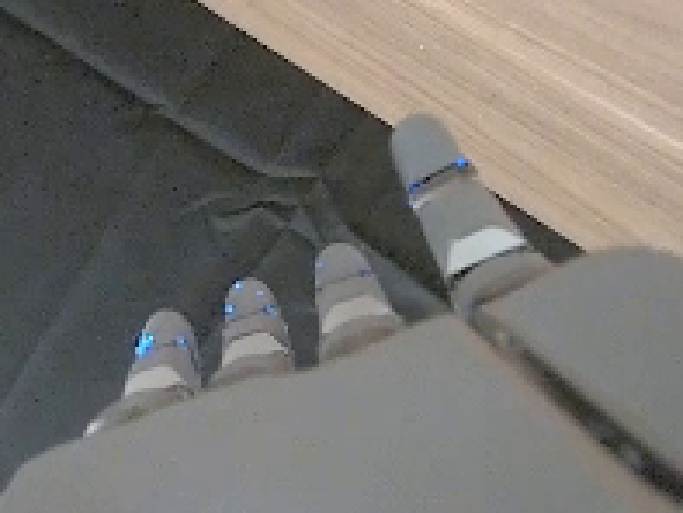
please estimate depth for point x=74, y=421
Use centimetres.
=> 48.3 centimetres
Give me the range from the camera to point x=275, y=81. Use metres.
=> 0.526 metres
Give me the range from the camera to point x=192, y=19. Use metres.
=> 0.538 metres
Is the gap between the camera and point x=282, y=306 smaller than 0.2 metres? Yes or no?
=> No
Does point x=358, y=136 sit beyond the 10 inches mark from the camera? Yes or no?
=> Yes
